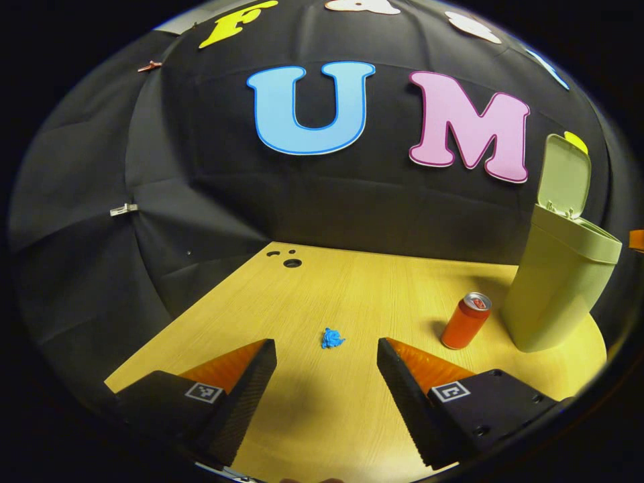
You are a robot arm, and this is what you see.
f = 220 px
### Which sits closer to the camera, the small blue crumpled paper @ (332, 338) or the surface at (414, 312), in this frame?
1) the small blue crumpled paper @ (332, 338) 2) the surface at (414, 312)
1) the small blue crumpled paper @ (332, 338)

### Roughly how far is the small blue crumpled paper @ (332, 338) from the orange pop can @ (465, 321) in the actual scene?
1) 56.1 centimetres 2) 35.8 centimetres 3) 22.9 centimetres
3) 22.9 centimetres

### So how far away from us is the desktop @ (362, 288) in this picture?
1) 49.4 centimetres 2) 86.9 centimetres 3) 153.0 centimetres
1) 49.4 centimetres

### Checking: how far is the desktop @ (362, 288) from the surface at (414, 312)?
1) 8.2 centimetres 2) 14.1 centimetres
2) 14.1 centimetres

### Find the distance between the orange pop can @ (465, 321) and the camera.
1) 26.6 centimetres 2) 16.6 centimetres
1) 26.6 centimetres

